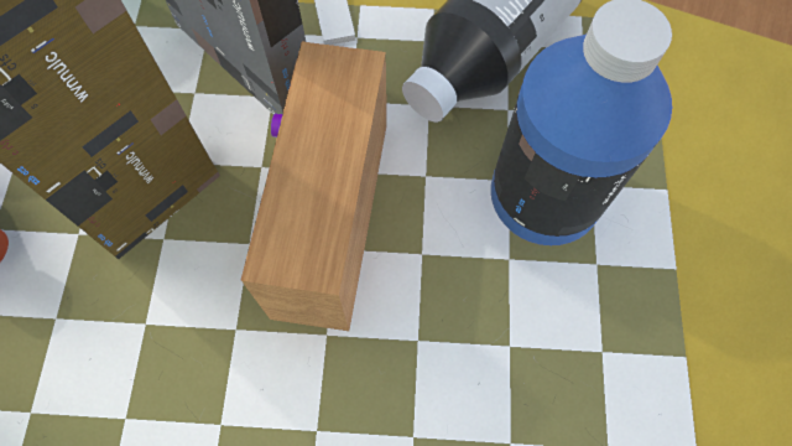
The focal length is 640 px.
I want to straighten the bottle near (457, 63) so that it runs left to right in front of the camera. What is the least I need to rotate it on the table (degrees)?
Approx. 51 degrees.

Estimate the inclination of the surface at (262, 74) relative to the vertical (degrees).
Approx. 0 degrees.

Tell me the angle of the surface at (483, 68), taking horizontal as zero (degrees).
Approx. 59 degrees.

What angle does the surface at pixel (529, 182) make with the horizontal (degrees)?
Approx. 90 degrees.

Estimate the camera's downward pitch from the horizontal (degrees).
Approx. 68 degrees.

